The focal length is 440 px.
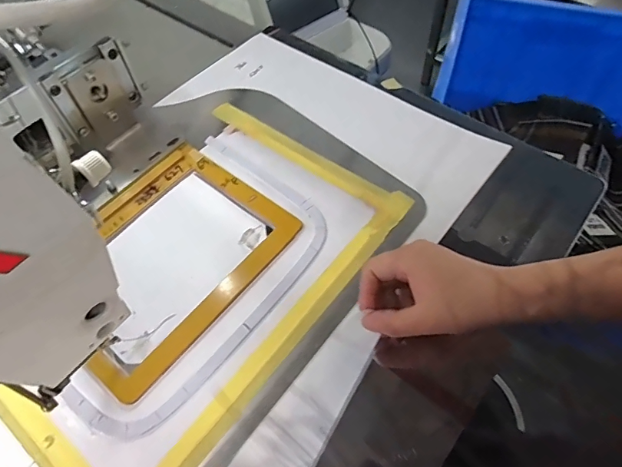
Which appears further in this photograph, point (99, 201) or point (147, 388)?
point (99, 201)

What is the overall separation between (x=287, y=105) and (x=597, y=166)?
540mm

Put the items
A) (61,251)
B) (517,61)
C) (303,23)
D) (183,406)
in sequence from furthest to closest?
1. (517,61)
2. (303,23)
3. (183,406)
4. (61,251)

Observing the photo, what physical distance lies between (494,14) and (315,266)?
61.7 centimetres

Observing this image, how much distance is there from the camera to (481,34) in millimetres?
795

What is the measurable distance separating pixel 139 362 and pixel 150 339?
0.80 inches

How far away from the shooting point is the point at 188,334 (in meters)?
0.374

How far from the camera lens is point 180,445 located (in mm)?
330

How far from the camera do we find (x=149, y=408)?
0.341 meters

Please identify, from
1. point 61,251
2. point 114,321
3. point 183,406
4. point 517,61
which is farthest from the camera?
point 517,61

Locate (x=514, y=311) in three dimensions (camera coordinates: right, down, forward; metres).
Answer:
(0.145, 0.055, 0.313)

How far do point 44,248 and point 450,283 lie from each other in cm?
24.8

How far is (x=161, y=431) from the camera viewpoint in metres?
0.332

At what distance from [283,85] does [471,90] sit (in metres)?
0.532

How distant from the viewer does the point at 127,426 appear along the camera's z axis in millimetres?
335

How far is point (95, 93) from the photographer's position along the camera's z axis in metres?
0.427

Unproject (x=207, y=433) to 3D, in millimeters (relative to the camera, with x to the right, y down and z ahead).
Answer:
(-79, 152, 335)

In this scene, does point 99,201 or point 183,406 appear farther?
point 99,201

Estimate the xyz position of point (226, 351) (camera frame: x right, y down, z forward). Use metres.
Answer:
(-0.070, 0.097, 0.362)

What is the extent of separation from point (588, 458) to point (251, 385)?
0.325 metres

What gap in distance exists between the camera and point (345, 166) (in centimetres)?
46.7

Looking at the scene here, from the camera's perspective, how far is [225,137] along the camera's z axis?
492mm

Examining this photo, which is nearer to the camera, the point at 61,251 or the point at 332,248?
the point at 61,251
